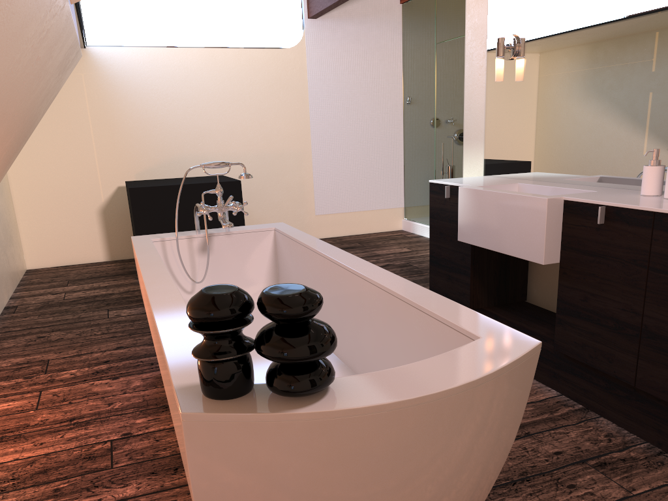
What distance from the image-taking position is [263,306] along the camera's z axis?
40.3 inches

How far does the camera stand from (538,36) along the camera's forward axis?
9.17 ft

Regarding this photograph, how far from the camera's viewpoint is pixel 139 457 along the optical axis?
2.14 m

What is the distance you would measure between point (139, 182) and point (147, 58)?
4.19ft

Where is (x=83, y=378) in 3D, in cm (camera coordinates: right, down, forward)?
(-123, 52, 284)

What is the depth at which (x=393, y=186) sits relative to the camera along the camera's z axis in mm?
6452

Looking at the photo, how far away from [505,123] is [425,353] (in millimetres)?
1921

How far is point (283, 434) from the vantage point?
41.3 inches

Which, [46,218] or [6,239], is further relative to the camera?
[46,218]

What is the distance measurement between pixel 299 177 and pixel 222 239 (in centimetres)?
321

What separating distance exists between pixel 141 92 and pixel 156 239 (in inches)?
120

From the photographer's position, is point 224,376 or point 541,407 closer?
point 224,376

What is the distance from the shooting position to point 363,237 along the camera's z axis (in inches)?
245

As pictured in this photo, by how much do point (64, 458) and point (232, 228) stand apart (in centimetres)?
137

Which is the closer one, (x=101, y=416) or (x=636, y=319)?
(x=636, y=319)

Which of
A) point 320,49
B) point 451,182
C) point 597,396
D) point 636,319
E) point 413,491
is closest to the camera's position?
point 413,491

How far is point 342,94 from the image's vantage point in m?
6.02

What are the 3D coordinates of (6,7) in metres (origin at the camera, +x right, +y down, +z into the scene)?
(-0.70, -0.57, 1.23)

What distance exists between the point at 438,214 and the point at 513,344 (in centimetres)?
193

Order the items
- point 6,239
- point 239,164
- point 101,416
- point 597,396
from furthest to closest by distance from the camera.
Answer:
point 6,239 > point 239,164 > point 101,416 > point 597,396

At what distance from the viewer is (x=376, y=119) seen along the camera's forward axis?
244 inches

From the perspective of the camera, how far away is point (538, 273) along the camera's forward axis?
3.03m

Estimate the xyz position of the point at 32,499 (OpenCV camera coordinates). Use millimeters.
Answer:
(-998, 749, 1917)
